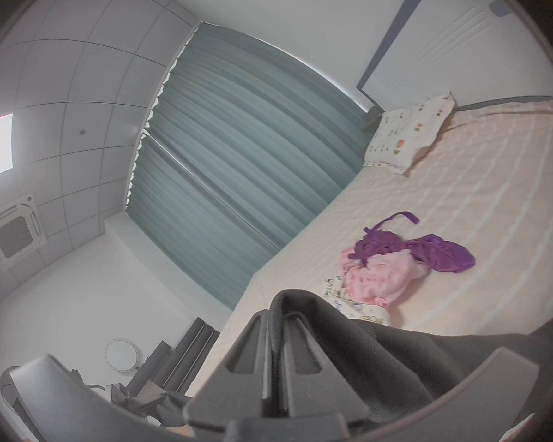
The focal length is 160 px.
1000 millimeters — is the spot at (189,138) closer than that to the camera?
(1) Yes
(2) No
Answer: (2) No
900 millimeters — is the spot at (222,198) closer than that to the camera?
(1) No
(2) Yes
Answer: (1) No
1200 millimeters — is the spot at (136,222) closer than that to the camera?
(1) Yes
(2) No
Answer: (2) No
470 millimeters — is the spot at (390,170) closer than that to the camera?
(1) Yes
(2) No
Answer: (2) No
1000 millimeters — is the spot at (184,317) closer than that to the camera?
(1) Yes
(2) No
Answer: (2) No
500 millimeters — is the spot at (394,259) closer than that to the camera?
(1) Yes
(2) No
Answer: (1) Yes
